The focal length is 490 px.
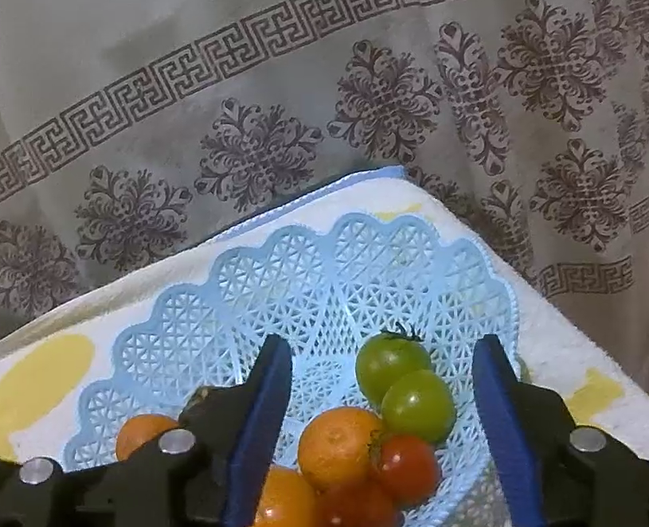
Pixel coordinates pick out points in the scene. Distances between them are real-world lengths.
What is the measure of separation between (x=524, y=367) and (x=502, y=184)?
27.8cm

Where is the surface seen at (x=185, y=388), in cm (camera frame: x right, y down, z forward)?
(-7.9, 7.0, 26.2)

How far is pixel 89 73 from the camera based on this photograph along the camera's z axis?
1.395 ft

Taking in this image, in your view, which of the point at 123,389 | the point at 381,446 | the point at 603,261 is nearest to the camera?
the point at 381,446

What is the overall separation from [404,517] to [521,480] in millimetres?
95

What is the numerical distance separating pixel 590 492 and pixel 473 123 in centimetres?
39.8

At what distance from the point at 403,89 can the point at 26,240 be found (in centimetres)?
46.4

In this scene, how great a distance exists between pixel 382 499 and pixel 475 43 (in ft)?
1.217

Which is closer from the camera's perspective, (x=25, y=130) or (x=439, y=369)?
(x=439, y=369)

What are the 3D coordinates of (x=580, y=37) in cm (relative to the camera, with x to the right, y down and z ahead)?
(24.5, -21.8, 38.9)

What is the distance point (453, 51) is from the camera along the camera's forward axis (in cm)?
38.2

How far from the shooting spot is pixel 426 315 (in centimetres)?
23.4

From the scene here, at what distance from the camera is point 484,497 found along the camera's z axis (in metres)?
0.165

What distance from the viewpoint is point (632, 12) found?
49.3cm

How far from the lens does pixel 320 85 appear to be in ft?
1.554

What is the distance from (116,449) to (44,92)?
38.5 cm

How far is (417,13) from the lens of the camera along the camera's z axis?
43.1 cm

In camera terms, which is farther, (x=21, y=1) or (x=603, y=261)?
(x=603, y=261)

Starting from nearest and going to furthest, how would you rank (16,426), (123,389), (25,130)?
(123,389)
(16,426)
(25,130)

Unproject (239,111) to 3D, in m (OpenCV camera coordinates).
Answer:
(-0.089, -0.153, 0.476)

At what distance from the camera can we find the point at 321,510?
6.06 inches

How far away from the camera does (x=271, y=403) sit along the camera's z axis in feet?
0.335
